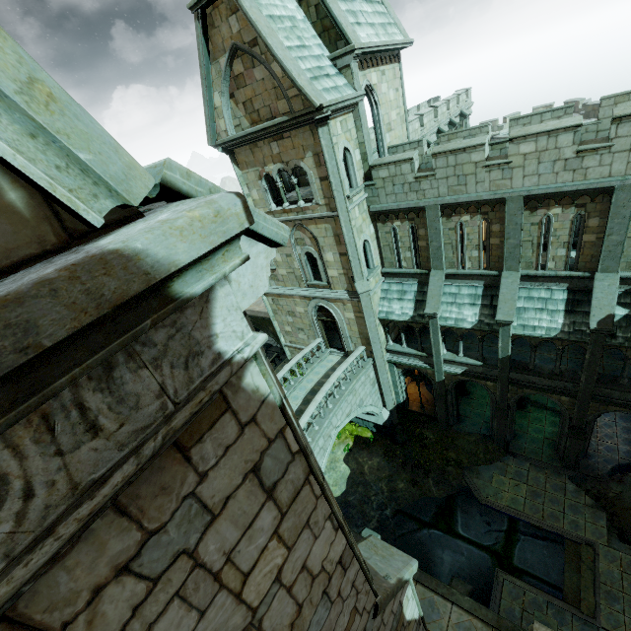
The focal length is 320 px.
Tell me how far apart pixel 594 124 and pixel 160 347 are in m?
18.0

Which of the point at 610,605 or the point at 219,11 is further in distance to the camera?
the point at 610,605

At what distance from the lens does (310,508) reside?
269 centimetres

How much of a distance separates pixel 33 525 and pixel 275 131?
15.3 metres

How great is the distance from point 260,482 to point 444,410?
778 inches

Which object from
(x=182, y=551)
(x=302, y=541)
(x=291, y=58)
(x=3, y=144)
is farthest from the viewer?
(x=291, y=58)

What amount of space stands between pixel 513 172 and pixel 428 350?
9816mm

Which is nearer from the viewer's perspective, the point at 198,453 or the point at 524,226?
the point at 198,453

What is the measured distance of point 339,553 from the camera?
3229mm

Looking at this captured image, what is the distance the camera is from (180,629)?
1756mm

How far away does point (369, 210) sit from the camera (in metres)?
16.3

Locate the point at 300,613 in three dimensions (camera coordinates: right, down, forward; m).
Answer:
(-0.13, 2.59, 2.74)

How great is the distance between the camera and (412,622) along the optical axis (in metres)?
5.91

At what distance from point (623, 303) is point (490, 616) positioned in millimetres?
11971

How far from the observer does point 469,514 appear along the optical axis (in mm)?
16828

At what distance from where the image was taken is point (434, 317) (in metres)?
16.2

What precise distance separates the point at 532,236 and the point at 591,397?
307 inches

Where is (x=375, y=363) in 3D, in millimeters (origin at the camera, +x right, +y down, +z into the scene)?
(3563, 2856, 18844)

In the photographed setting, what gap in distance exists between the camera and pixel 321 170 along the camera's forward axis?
541 inches

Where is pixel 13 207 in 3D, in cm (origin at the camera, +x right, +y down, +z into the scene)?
(-98, -35, 103)

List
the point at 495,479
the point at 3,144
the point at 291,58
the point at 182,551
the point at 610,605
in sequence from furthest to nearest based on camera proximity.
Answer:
1. the point at 495,479
2. the point at 610,605
3. the point at 291,58
4. the point at 182,551
5. the point at 3,144

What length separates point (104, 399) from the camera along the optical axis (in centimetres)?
110

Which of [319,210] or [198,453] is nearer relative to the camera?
[198,453]
